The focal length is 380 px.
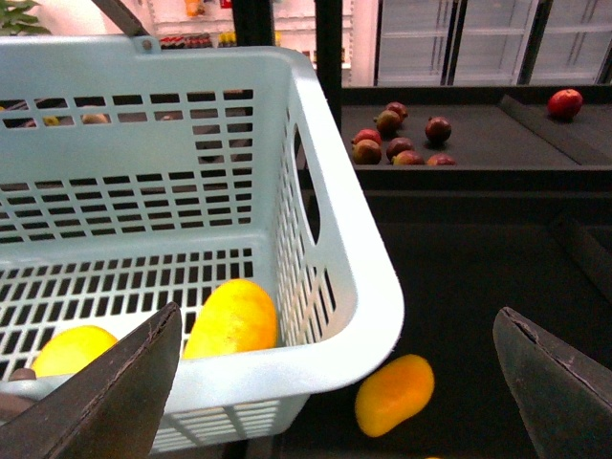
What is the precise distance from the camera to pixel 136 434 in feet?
0.26

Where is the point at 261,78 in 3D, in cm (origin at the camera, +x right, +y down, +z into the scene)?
(-3.6, -12.3, 30.2)

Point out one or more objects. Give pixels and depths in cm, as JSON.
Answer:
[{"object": "mango", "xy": [233, 318], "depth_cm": 25.6}, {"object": "loose orange-yellow fruit", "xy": [394, 395], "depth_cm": 39.3}]

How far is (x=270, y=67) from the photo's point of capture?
297mm

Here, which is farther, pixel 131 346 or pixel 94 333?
pixel 94 333

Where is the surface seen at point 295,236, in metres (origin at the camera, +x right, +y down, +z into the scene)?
(-0.007, 0.002, 0.262)

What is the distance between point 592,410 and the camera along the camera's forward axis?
0.07m

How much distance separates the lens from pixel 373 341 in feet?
0.42

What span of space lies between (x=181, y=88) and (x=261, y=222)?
15.0cm

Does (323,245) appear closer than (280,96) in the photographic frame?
Yes

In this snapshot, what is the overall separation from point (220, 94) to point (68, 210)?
0.19 meters

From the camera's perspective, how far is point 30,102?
0.941 ft

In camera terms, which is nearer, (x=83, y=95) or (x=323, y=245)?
(x=323, y=245)

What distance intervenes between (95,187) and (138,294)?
0.343 feet

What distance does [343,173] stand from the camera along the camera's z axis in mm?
199

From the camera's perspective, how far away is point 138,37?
0.916 ft

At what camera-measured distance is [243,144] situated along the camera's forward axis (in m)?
0.34

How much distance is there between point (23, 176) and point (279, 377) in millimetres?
326
